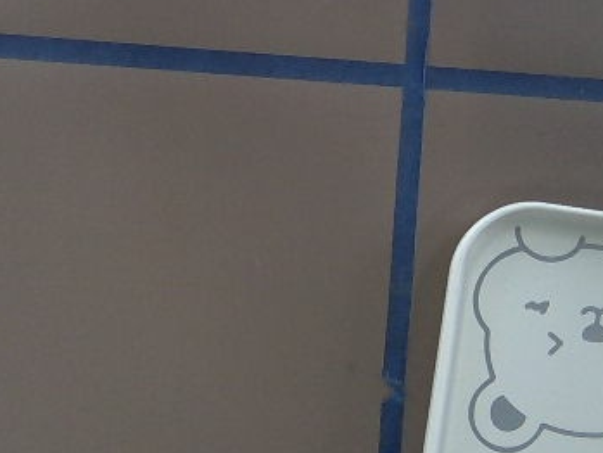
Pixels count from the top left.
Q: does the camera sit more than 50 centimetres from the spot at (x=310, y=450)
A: no
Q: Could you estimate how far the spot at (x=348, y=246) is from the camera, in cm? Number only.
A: 34.9
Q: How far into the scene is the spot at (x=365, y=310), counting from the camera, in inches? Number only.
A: 13.8
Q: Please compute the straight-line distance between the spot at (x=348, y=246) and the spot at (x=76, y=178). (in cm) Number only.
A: 11.9
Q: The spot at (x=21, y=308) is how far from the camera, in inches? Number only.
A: 13.1
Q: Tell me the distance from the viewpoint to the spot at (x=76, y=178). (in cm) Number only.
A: 33.4
